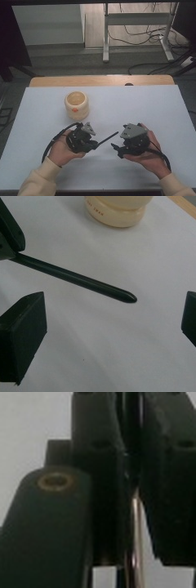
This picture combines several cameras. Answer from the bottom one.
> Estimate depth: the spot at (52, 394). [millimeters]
It's roughly 175 millimeters from the lens.
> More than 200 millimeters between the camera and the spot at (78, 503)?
no
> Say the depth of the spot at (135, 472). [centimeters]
I'd say 10.8 centimeters.
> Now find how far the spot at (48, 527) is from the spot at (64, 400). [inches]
approx 4.5 inches
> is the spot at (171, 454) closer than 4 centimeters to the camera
no
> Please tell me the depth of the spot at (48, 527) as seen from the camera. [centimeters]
6.9 centimeters from the camera.
